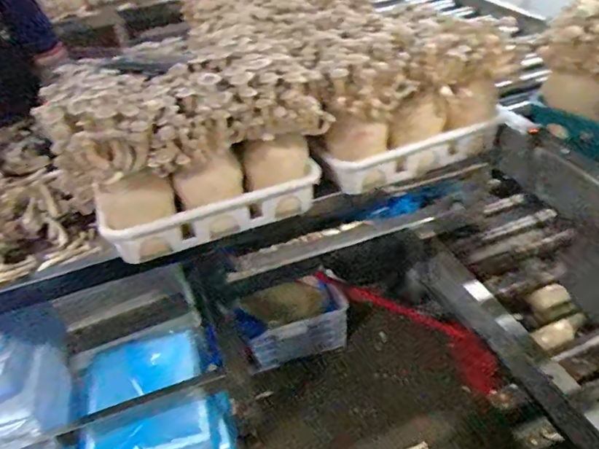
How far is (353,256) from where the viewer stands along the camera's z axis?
6.090ft

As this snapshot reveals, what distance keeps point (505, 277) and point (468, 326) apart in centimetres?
44.0

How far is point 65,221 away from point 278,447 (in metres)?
1.009

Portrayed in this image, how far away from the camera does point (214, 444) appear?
58.22 inches

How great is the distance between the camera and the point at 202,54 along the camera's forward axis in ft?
3.631

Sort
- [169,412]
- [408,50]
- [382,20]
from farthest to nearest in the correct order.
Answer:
[169,412] → [382,20] → [408,50]

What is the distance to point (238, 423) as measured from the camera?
66.95 inches

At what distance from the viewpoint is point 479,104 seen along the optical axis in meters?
1.175

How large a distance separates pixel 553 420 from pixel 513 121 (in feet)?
3.137

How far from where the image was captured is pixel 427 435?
1692mm

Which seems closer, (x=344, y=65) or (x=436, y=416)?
(x=344, y=65)

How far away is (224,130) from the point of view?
910 mm

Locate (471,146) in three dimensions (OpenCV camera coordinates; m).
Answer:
(0.419, -0.189, 1.239)

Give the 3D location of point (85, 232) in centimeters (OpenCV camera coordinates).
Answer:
(-50.7, 1.8, 120.9)

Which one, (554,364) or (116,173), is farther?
(554,364)

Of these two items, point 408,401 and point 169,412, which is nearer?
point 169,412

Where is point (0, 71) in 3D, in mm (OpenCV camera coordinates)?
(-1312, -673, 2235)

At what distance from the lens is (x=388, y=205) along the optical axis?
4.266 ft

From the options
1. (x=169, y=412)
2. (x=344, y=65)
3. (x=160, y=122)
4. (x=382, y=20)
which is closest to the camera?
(x=160, y=122)

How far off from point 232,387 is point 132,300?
2.299ft

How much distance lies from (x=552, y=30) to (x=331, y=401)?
52.02 inches

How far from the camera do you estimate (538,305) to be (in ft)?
5.671

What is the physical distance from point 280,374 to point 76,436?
71.5 centimetres
